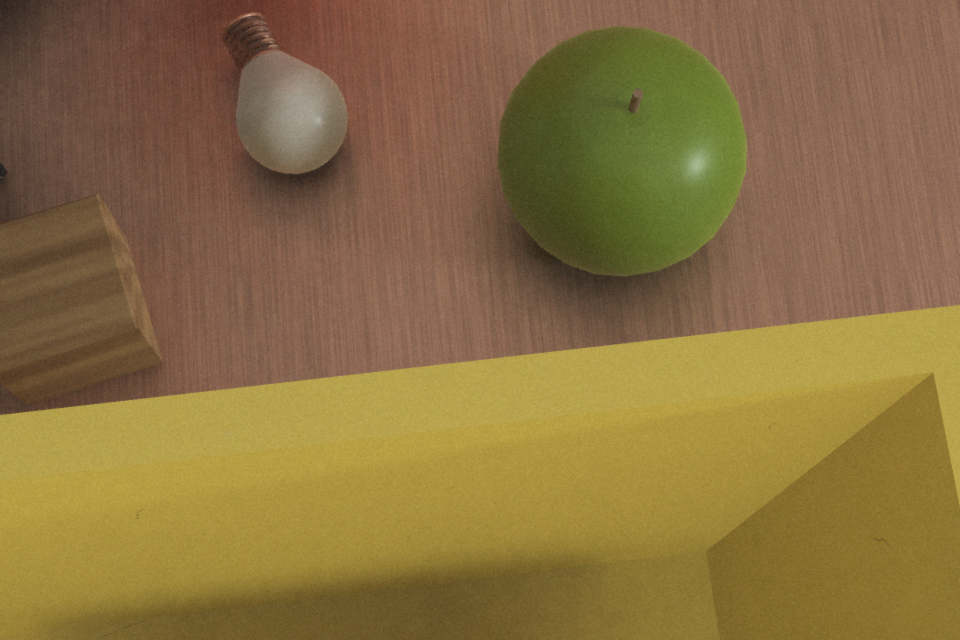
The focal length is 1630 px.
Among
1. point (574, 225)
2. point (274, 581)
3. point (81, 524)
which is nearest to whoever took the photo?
point (81, 524)

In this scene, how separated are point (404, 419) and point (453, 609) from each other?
217 mm

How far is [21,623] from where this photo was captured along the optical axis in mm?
411

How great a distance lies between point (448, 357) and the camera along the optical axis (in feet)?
1.510

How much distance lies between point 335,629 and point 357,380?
219 mm

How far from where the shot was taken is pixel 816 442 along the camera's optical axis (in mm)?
284

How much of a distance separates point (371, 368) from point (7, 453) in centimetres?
23.2

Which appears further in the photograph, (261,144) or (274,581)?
(261,144)

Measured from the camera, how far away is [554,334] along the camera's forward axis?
18.21 inches

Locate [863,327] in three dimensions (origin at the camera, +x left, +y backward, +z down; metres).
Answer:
(-0.056, -0.236, 0.001)

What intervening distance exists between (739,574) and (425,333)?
11.6cm

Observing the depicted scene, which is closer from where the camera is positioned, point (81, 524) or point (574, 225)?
point (81, 524)

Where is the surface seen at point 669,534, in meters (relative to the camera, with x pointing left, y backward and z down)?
(-0.046, -0.395, 0.052)

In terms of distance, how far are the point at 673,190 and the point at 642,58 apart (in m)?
0.035

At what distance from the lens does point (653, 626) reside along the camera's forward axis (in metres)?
0.439

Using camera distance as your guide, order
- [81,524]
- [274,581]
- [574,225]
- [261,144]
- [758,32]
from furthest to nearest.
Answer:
[758,32] > [261,144] > [574,225] > [274,581] > [81,524]

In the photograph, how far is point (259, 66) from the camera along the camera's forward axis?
45.5 cm

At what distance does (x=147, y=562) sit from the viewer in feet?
1.079

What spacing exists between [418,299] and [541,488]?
17.4 cm

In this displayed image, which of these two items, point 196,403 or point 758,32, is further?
point 758,32

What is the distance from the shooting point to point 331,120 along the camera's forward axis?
0.451 m

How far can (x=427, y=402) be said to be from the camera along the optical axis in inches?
9.15

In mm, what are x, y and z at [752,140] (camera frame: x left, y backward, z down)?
(-80, -479, -53)
